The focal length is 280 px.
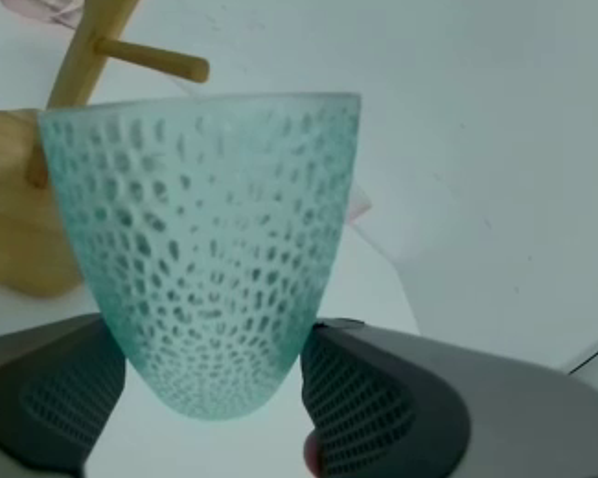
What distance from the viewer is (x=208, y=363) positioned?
0.074 meters

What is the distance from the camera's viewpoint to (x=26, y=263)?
0.354 ft

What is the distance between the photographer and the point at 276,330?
7.6 centimetres

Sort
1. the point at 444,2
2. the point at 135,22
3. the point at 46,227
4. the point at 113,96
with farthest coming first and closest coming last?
the point at 444,2 > the point at 135,22 > the point at 113,96 > the point at 46,227

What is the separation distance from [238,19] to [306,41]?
120 millimetres

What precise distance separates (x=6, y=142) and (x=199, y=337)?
200 millimetres

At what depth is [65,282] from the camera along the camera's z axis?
126 mm

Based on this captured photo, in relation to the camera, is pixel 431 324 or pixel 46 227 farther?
pixel 431 324

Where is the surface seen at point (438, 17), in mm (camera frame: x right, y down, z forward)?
(267, -350, 383)

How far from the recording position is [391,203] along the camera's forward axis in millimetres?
623

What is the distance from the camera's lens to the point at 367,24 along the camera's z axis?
385mm

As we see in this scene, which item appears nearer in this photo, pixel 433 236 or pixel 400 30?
pixel 400 30

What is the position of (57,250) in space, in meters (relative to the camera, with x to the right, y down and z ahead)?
(-0.140, 0.014, 0.127)

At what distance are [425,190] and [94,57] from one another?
642 mm

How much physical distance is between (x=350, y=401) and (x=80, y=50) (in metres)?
0.170

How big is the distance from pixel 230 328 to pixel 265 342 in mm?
14

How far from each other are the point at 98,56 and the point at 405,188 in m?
0.608

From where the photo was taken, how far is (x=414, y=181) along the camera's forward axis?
593 millimetres

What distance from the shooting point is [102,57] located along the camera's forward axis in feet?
0.280

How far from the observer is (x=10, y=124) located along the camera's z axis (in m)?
0.119

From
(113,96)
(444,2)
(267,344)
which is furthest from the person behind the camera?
(444,2)

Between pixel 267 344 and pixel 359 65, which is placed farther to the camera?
pixel 359 65

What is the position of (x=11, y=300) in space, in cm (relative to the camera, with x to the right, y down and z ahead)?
(-14.6, 4.3, 9.9)
